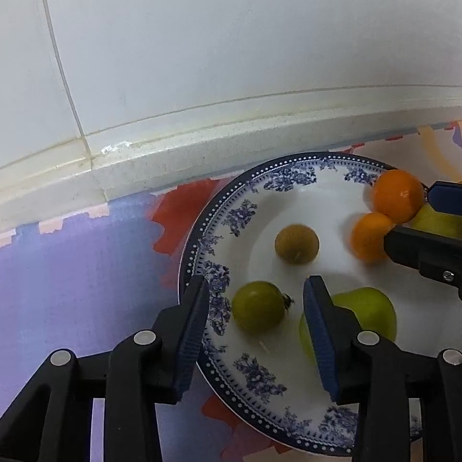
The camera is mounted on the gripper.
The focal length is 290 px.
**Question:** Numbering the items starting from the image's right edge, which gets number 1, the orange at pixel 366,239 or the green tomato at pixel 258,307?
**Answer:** the orange

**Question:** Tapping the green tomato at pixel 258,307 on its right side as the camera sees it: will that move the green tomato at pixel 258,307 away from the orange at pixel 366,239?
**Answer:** yes

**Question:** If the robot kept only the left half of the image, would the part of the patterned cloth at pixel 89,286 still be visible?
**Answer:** yes

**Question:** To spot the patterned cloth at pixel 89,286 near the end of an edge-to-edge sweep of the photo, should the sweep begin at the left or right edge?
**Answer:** right

